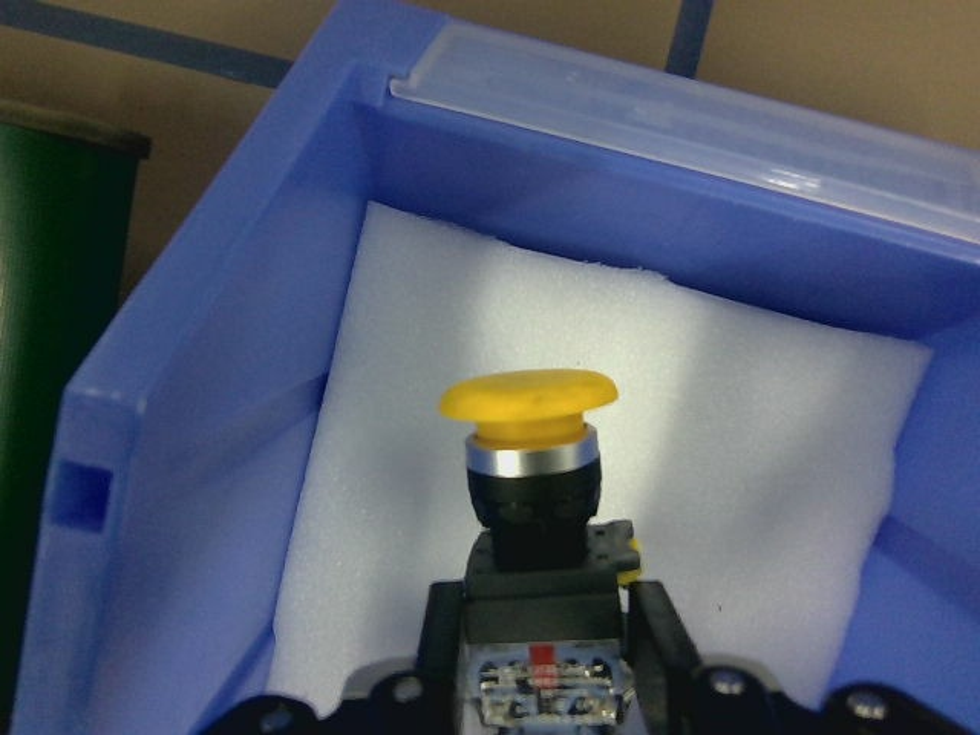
What's the camera's distance to the yellow-capped button at column 525, row 409?
(A) 225 mm (B) 340 mm (C) 149 mm
C
alignment move for the yellow-capped button at column 525, row 409?
(A) left: 5 mm / up: 50 mm (B) left: 5 mm / down: 50 mm
A
